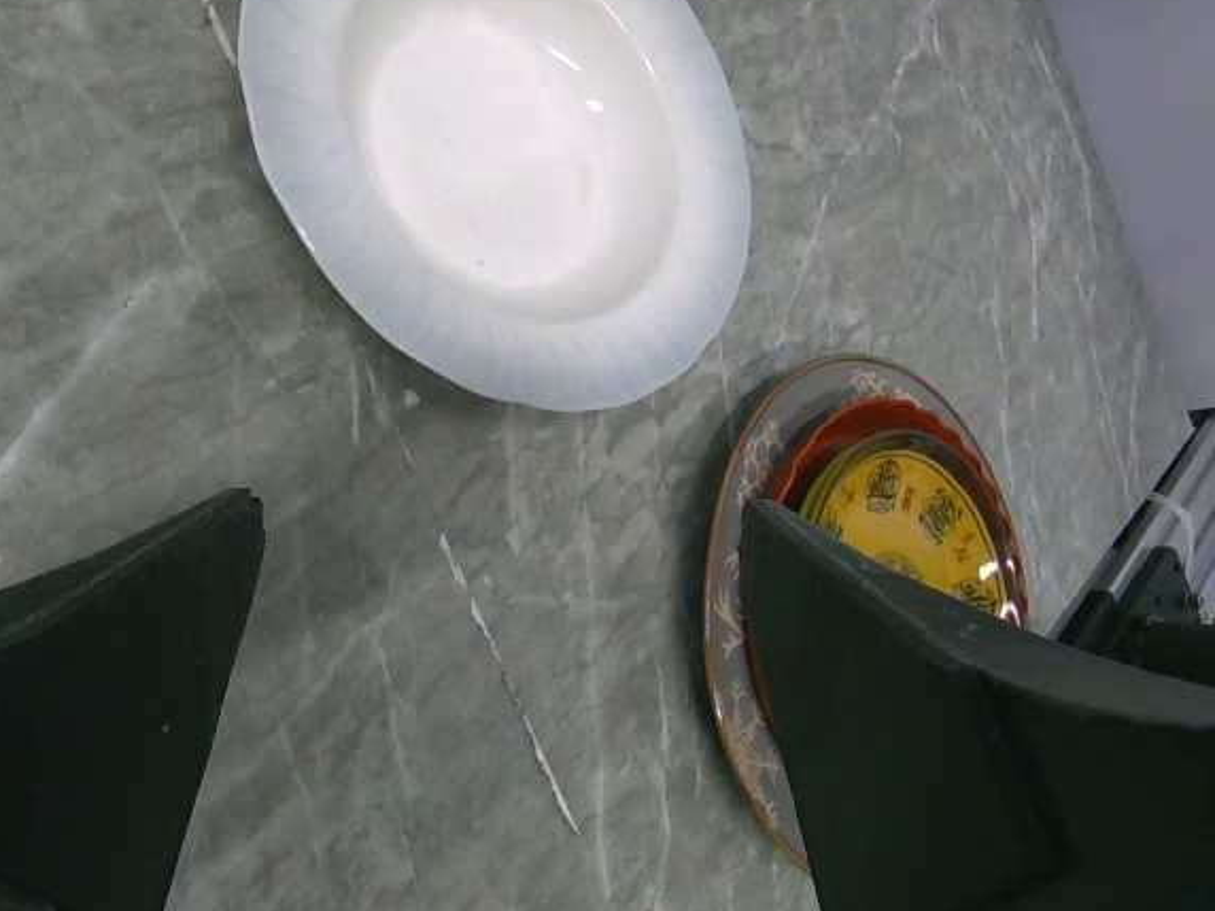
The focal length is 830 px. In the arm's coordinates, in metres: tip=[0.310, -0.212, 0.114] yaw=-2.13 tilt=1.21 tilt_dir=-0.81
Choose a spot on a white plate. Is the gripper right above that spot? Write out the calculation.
White plate: at (495, 117)
Going straight down, the gripper lands at: (311, 552)
Gap right in the image: about 0.046 m
Gap up in the image: about 0.147 m
Image right, in the arm's axes = (cos(yaw), sin(yaw)) = (cos(-2.13), sin(-2.13)) = (-0.531, -0.848)
Image up, in the arm's axes = (-sin(yaw), cos(yaw)) = (0.848, -0.531)
Move = gap right * image right + gap up * image up = 0.046 * (-0.531, -0.848) + 0.147 * (0.848, -0.531) = (0.100, -0.117) m
New position = tip + move = (0.310, -0.212) + (0.100, -0.117) = (0.410, -0.329) m
Length of the move = sqrt(0.100^2 + (-0.117)^2) = 0.154 m
Lined up (within 0.02 m)? 0.154 >= 0.02, so no
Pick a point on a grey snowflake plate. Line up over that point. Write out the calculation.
Grey snowflake plate: at (829, 383)
Going straight down, the gripper lands at: (311, 552)
Gap right in the image: about 0.200 m
Gap up in the image: about 0.078 m
Image right, in the arm's axes = (cos(yaw), sin(yaw)) = (cos(-2.13), sin(-2.13)) = (-0.531, -0.848)
Image up, in the arm's axes = (-sin(yaw), cos(yaw)) = (0.848, -0.531)
Move = gap right * image right + gap up * image up = 0.200 * (-0.531, -0.848) + 0.078 * (0.848, -0.531) = (-0.040, -0.211) m
New position = tip + move = (0.310, -0.212) + (-0.040, -0.211) = (0.270, -0.423) m
Length of the move = sqrt((-0.040)^2 + (-0.211)^2) = 0.215 m
Lined up before the move (within 0.02 m)? 0.215 >= 0.02, so no
